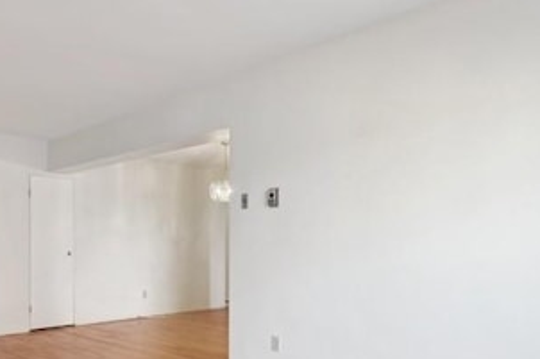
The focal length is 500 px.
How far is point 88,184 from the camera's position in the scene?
6.50 metres

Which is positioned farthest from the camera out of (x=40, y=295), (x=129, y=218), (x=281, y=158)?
(x=129, y=218)

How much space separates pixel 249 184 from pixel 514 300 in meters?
1.94

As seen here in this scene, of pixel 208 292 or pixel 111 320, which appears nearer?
pixel 111 320

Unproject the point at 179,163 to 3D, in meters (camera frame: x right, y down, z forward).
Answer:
(-1.45, -0.23, 7.73)

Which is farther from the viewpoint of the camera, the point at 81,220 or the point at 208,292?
the point at 208,292

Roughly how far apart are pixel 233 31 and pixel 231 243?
1619mm

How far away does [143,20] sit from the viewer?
3.03 m

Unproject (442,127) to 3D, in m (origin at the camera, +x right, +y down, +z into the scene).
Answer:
(0.95, -0.27, 3.00)

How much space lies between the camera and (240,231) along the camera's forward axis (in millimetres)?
3911

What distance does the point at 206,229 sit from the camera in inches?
315

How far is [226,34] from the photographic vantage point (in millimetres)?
3301

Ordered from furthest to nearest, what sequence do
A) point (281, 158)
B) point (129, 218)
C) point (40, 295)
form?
1. point (129, 218)
2. point (40, 295)
3. point (281, 158)

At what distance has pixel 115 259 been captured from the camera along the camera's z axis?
22.0 feet

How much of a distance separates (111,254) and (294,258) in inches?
156

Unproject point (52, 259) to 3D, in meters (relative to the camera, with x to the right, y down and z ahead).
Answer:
(-2.79, 1.03, 5.96)

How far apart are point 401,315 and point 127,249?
4.79 m

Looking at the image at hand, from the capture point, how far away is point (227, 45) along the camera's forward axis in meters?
3.47

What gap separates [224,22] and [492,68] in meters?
1.51

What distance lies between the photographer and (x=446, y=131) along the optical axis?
2.99 meters

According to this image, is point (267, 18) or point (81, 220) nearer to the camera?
point (267, 18)

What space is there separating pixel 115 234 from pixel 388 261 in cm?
468

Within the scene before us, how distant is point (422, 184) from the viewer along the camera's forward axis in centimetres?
303
